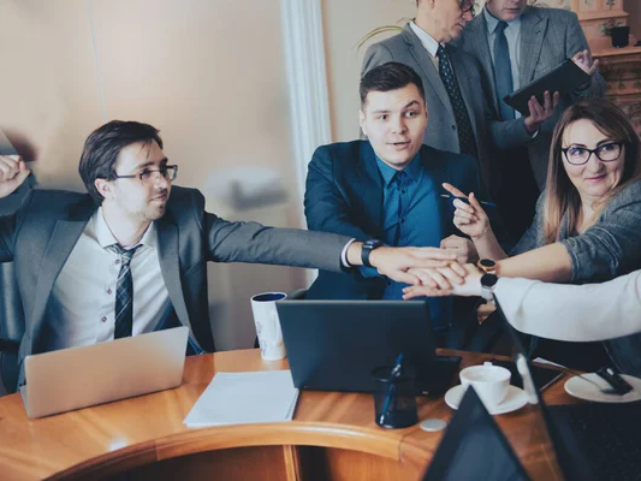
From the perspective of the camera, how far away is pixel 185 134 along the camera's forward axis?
2784 millimetres

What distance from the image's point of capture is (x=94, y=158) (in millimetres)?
2092

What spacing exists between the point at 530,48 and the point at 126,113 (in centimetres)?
172

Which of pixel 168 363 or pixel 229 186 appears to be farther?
pixel 229 186

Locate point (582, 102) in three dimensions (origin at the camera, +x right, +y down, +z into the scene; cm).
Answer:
(78, -41, 203)

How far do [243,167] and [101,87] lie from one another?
71 cm

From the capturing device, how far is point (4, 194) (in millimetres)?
2070

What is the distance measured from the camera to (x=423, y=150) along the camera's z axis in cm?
243

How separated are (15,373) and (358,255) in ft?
3.51

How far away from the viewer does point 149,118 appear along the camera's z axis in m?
2.68

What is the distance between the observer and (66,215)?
2.02 m

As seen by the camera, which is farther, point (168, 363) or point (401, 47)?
point (401, 47)

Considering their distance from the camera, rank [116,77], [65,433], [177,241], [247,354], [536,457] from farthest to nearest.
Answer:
[116,77] > [177,241] > [247,354] > [65,433] > [536,457]

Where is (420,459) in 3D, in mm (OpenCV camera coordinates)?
(172, 378, 1178)

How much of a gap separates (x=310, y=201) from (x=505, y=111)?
113cm

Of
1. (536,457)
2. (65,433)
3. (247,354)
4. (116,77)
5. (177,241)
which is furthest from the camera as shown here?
(116,77)

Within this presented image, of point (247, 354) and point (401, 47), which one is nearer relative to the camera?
point (247, 354)

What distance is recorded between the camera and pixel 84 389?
4.76 feet

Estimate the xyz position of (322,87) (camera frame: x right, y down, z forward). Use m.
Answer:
(0.01, -0.70, 3.14)

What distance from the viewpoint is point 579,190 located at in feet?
6.74

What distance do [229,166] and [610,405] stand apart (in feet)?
6.70

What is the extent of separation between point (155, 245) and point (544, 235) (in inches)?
47.1

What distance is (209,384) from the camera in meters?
1.55
